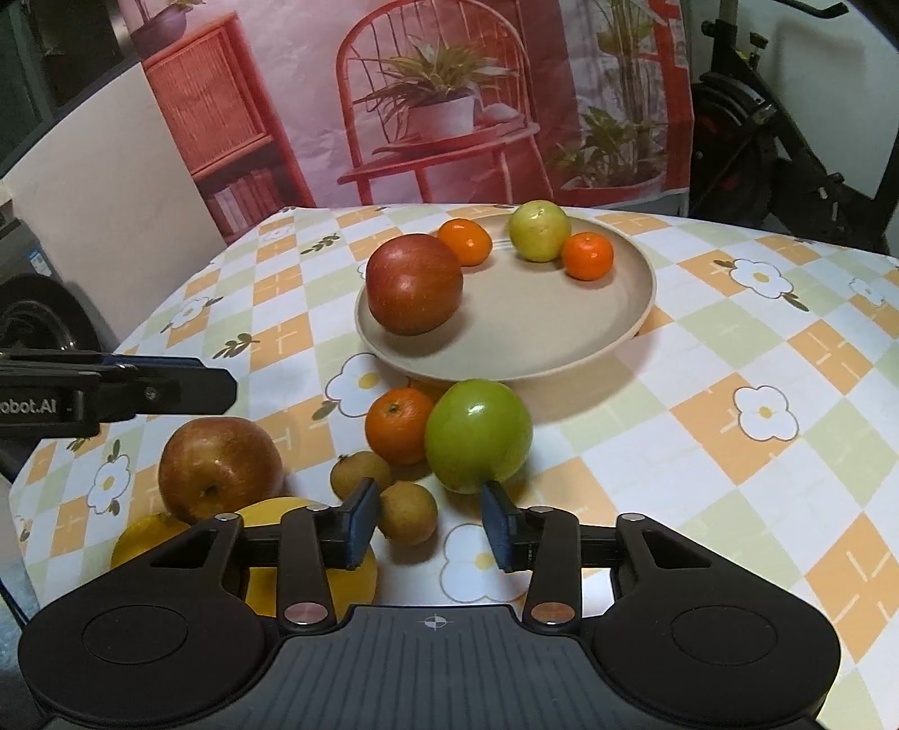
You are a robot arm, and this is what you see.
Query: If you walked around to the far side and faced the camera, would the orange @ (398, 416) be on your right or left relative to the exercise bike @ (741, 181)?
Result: Right
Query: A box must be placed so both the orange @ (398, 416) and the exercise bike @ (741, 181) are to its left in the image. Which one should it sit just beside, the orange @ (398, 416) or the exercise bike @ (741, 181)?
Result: The exercise bike
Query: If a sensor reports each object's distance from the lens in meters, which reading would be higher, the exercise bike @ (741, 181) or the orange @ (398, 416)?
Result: The exercise bike
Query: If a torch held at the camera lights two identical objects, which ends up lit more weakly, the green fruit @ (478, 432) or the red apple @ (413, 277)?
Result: The red apple
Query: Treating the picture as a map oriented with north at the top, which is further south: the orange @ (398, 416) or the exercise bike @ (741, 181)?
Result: The orange
